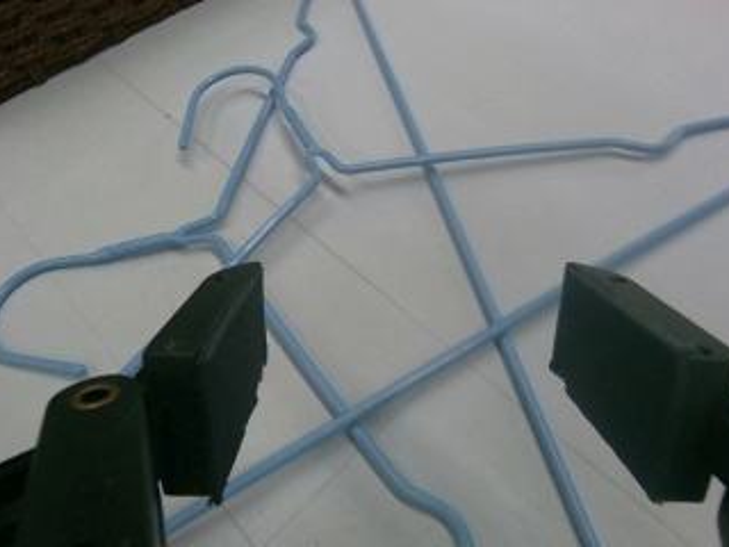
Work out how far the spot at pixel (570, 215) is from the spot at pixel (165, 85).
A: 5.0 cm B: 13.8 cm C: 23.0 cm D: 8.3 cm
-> C
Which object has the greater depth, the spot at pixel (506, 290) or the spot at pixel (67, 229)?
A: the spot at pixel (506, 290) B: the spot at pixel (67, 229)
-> B
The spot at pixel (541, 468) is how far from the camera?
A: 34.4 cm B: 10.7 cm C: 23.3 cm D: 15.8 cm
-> D
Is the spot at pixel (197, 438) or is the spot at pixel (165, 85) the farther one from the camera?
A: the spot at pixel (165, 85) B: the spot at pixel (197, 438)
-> A
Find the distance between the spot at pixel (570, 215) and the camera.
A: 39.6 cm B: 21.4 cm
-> B
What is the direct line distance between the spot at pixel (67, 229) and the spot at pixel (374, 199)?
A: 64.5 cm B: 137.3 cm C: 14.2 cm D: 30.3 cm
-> C
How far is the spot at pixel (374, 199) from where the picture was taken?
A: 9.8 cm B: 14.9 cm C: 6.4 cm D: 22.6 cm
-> D
